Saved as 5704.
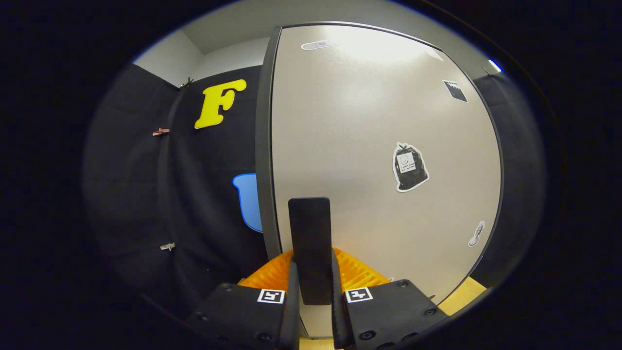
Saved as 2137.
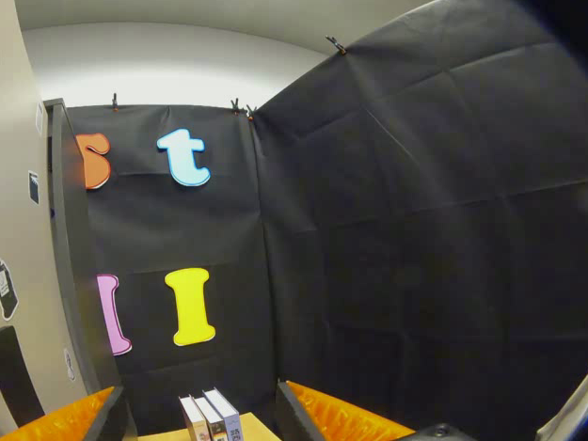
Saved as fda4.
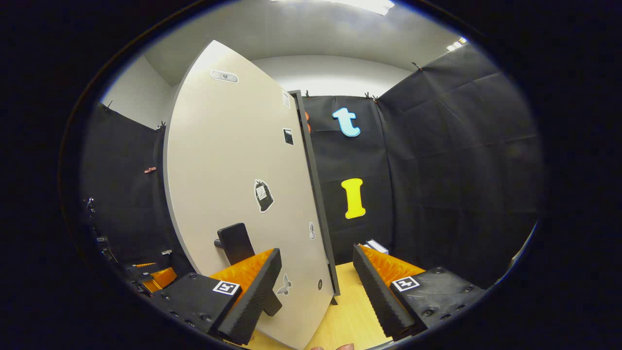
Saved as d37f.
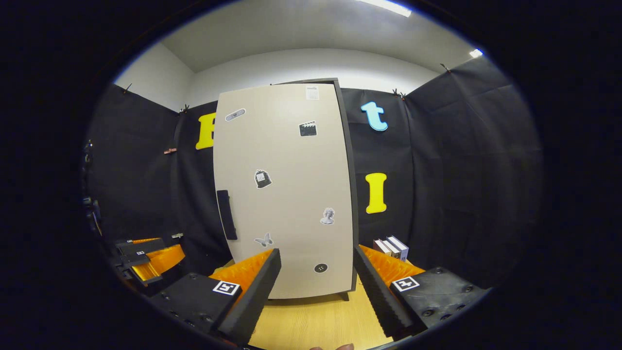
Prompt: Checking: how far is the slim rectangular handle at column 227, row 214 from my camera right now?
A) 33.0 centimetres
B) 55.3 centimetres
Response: A

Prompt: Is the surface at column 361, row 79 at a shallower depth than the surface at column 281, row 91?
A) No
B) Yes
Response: A

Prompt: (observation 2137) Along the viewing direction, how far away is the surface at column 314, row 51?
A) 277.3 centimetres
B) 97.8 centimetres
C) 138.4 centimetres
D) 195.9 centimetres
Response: D

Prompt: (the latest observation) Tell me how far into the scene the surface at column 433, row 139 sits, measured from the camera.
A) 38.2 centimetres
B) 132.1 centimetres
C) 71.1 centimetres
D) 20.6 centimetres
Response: C

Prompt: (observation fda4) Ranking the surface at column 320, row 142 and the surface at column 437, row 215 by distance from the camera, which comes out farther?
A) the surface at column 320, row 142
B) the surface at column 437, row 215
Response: A

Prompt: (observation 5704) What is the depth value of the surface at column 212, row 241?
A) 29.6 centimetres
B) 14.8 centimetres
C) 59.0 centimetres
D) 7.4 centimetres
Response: C

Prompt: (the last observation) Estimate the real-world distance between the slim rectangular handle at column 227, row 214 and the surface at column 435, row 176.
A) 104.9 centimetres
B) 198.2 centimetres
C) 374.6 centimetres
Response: A

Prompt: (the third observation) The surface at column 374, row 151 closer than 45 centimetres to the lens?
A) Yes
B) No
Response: B

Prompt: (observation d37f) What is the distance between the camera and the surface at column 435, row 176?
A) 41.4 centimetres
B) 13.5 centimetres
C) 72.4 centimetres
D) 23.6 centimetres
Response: C

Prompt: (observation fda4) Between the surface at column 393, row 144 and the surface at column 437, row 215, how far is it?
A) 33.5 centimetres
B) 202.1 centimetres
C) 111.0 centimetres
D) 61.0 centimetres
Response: D

